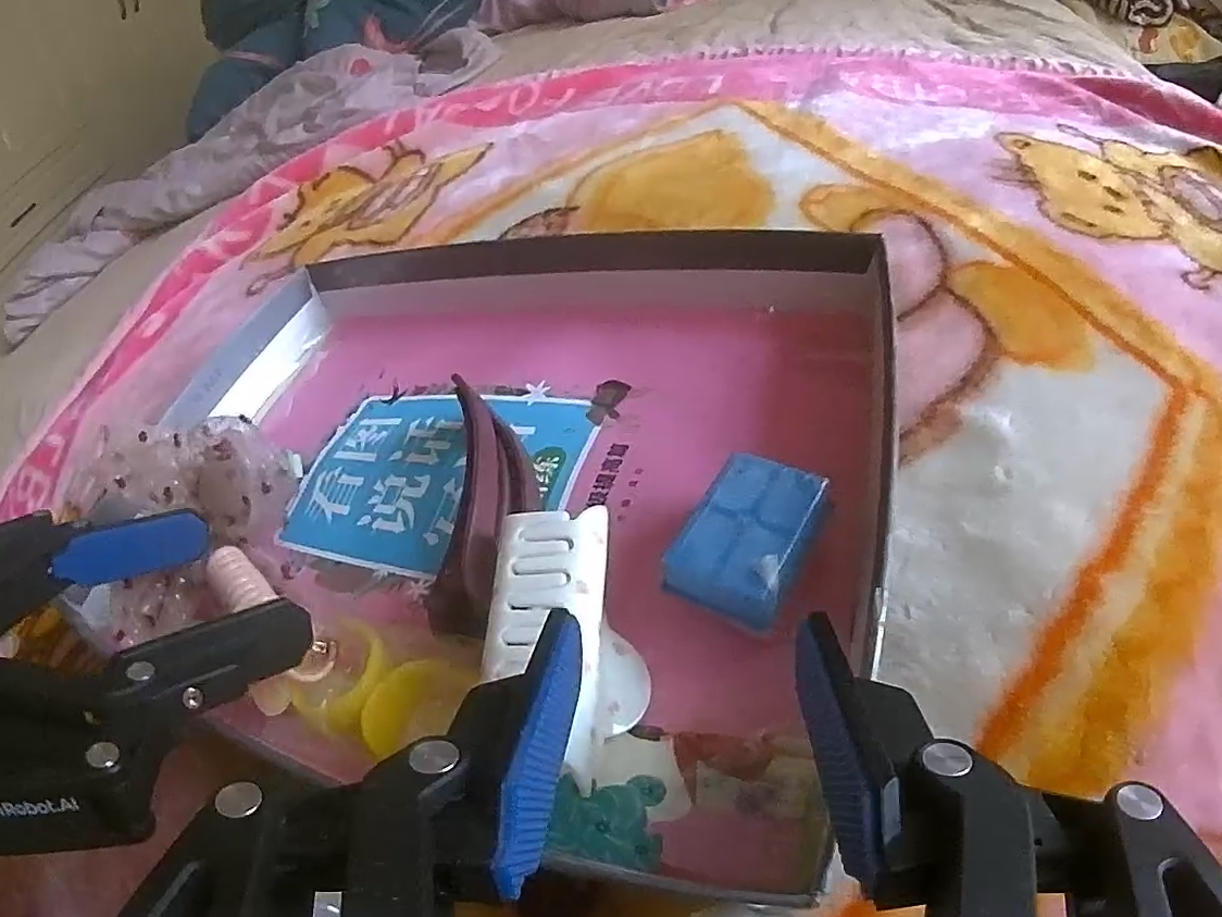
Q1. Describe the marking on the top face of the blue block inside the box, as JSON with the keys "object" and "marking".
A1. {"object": "blue block", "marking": "crossing grooves that divide the top into four sections"}

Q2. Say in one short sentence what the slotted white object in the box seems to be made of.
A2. It seems to be made of plastic.

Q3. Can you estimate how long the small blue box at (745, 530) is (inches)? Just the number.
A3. 1.7

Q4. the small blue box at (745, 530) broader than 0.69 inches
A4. Yes

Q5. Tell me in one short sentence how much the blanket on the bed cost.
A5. I can't tell the blanket's price from the photo.

